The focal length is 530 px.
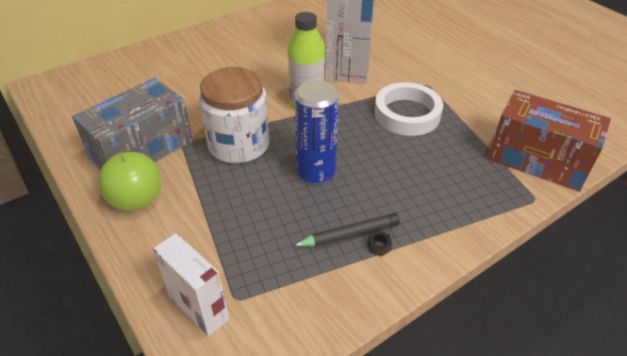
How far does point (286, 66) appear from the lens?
35.66 inches

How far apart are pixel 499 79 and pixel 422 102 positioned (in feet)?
0.512

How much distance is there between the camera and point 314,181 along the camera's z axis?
2.279ft

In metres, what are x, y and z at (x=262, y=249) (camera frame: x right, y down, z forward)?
(-0.061, 0.085, 0.625)

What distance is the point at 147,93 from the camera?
71.8 centimetres

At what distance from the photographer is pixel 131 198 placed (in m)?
0.631

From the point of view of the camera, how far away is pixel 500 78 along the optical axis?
2.896 feet

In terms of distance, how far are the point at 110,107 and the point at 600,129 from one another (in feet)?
2.072

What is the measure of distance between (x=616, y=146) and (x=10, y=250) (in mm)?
1810

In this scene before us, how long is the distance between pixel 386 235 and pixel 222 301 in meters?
0.209

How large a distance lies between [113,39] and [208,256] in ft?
1.674

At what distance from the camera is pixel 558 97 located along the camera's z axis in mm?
845

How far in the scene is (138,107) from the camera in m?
0.697

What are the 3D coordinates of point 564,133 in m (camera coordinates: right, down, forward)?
(0.315, -0.055, 0.657)

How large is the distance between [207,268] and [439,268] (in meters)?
0.270

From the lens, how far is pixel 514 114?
684 millimetres

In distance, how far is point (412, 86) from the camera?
2.698 ft

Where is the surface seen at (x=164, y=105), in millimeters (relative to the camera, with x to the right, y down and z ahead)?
(-197, -96, 701)
